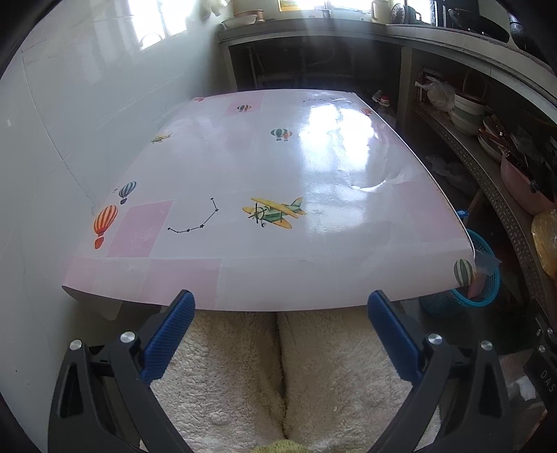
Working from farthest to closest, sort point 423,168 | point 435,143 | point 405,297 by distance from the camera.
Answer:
point 435,143, point 423,168, point 405,297

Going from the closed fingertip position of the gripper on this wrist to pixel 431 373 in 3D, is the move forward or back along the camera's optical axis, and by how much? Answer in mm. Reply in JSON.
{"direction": "back", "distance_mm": 87}

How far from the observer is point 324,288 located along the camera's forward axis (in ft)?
0.546

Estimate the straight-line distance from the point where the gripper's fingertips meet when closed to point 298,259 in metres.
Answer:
0.059

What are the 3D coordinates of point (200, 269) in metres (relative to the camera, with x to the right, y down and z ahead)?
(-0.074, 0.034, 0.192)

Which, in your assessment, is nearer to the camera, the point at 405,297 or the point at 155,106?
the point at 405,297

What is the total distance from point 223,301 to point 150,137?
21.05 inches

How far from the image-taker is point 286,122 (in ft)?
1.224

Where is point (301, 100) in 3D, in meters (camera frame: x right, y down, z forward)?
(0.059, -0.330, 0.455)

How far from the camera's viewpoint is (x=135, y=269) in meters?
0.200

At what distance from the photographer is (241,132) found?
0.366 metres

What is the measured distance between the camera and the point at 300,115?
0.390m

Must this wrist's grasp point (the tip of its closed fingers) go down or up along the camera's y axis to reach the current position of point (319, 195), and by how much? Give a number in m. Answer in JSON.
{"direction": "up", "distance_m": 0.078}

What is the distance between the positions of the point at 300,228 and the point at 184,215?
0.467 ft

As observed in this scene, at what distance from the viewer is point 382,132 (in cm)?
32.0

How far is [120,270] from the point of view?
201 millimetres

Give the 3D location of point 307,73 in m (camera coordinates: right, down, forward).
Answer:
(0.205, -1.135, 1.185)

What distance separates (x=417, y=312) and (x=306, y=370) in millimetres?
569

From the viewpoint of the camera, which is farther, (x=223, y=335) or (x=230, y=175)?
(x=230, y=175)

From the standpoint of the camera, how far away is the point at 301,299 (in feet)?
0.536

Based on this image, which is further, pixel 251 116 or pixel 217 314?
pixel 251 116

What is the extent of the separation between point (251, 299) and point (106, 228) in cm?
27.0

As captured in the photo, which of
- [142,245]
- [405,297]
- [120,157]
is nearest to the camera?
[405,297]

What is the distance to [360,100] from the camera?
17.34 inches

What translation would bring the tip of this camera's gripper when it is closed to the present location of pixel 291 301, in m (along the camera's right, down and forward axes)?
(0.010, 0.019, 0.033)

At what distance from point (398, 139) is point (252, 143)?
253mm

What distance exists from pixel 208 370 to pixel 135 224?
213 millimetres
